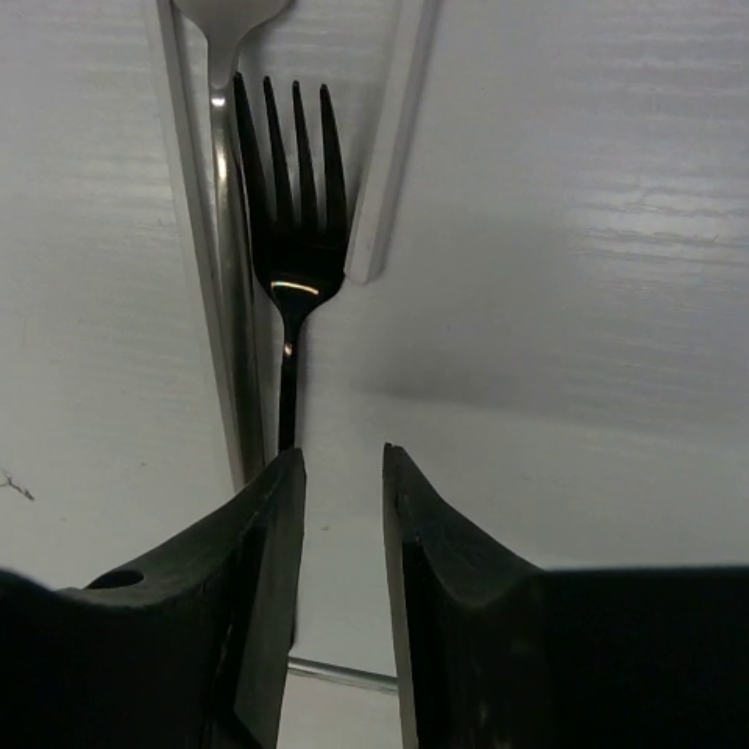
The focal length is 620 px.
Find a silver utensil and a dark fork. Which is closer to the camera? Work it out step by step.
Silver utensil: at (225, 22), depth ≈ 12.6 cm
Dark fork: at (297, 253), depth ≈ 15.2 cm
Comparison: 12.6 < 15.2
Answer: silver utensil
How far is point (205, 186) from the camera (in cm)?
14.9
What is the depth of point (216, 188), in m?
0.148
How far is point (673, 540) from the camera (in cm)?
18.2
